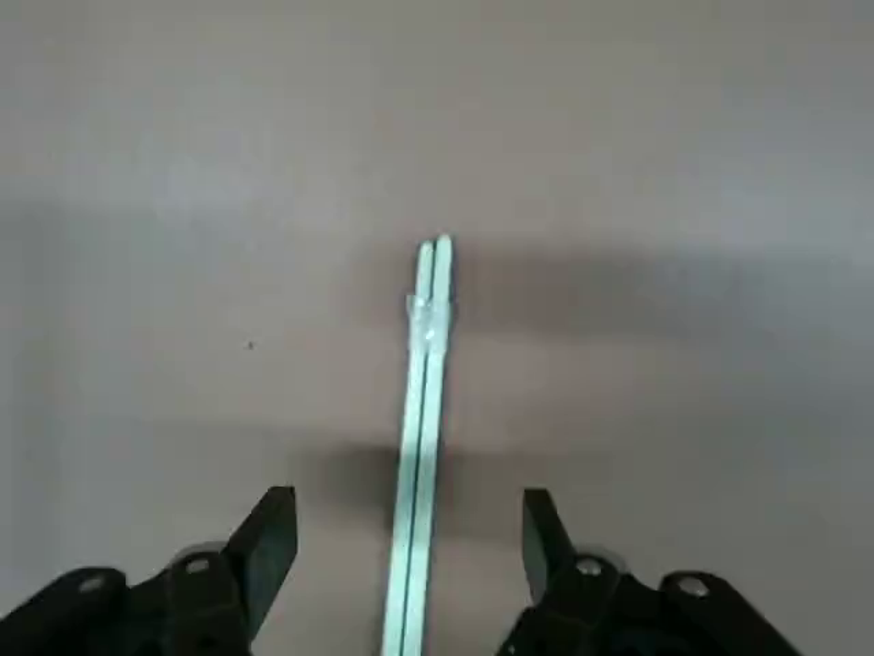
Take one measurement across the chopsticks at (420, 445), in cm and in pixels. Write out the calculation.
Physical size ≈ 1.4 cm
Endpoints: (400, 444), (439, 447)
Apparent size = √((439 - 400)² + (447 - 444)²) = 39 px
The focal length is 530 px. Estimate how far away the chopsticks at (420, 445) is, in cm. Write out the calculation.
Depth = focal length · physical size / apparent size = 530 · 1.4 / 39 = 19.0 cm
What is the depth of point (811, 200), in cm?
18.0
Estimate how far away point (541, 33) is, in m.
0.173
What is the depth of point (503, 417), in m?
0.193
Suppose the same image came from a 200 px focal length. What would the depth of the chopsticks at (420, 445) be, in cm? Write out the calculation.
Depth = focal length · physical size / apparent size = 200 · 1.4 / 39 = 7.2 cm
